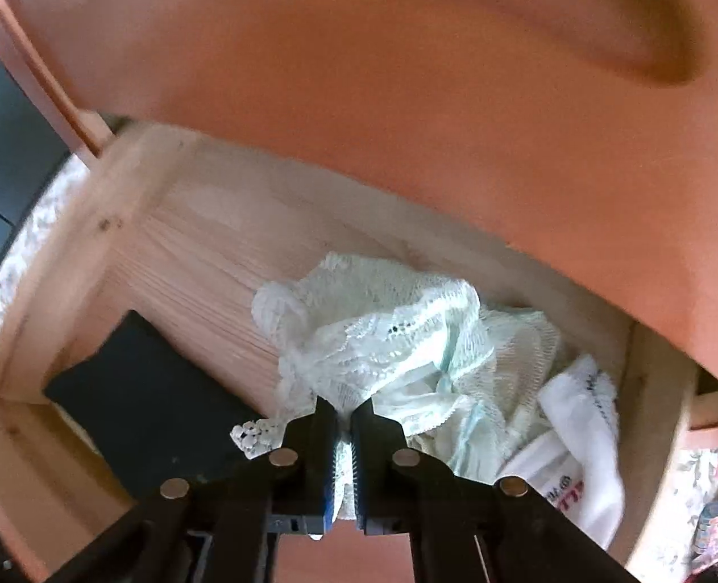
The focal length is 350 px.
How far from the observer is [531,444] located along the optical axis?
147 mm

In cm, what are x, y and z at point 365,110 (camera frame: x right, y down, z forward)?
(0.2, -3.8, 6.6)

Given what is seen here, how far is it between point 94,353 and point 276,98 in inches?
7.76

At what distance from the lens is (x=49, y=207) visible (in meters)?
0.418

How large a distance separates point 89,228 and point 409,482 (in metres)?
0.244

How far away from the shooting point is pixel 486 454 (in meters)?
0.140

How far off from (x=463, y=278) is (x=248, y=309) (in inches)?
4.94

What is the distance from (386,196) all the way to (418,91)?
16.1cm

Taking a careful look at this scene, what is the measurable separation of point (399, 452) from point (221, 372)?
0.135m

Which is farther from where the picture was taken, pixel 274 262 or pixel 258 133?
pixel 274 262

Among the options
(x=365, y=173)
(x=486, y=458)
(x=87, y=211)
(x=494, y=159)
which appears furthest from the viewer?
(x=87, y=211)

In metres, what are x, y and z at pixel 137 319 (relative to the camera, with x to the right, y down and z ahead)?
(-0.136, 0.017, 0.184)

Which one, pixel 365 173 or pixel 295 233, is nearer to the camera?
pixel 365 173

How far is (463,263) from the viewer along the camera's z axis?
0.201 m

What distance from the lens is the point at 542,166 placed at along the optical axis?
5.7 cm

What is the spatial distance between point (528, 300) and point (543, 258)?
0.127m

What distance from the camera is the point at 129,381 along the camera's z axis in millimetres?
164

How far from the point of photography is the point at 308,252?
0.666ft

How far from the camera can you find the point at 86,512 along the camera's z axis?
5.33 inches

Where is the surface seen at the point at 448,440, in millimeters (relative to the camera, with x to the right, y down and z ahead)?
(40, 65, 139)

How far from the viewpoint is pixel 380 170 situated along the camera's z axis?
82 mm

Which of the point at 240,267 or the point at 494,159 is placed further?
the point at 240,267

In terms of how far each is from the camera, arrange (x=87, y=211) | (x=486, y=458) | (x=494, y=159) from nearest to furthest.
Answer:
(x=494, y=159), (x=486, y=458), (x=87, y=211)
